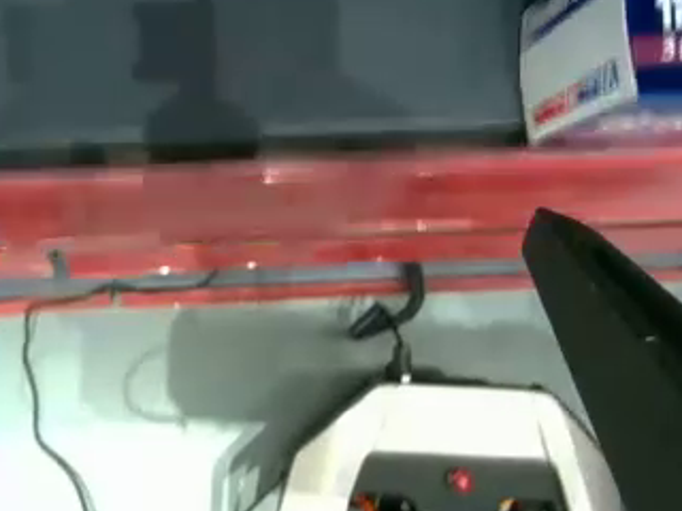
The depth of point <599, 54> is 19.5 cm.
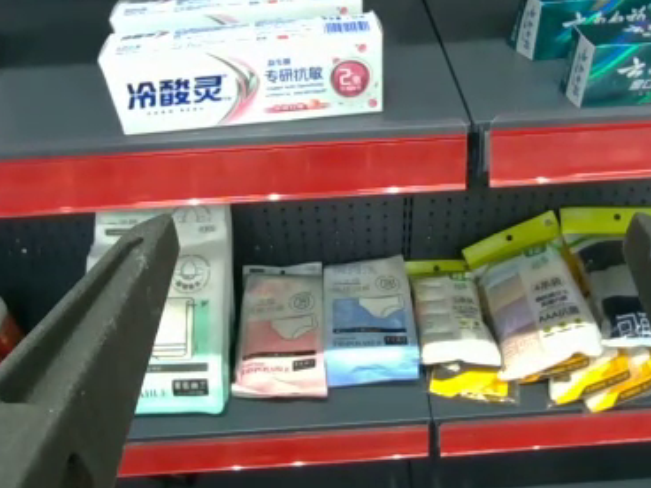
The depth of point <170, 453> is 71.6 cm.
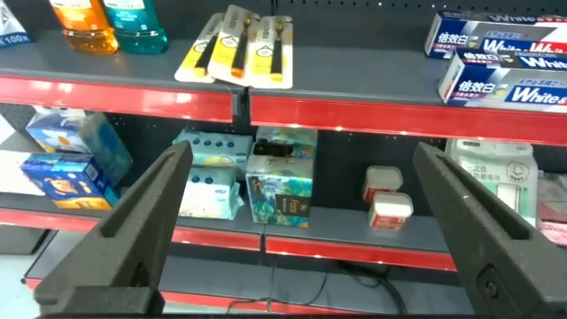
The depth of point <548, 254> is 7.3 cm.
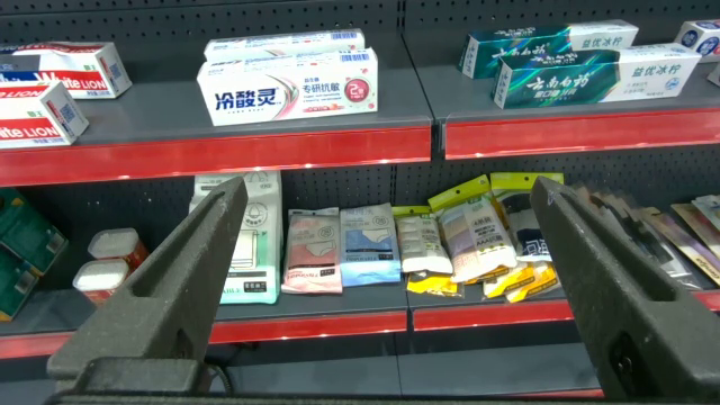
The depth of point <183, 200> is 84.0 cm.
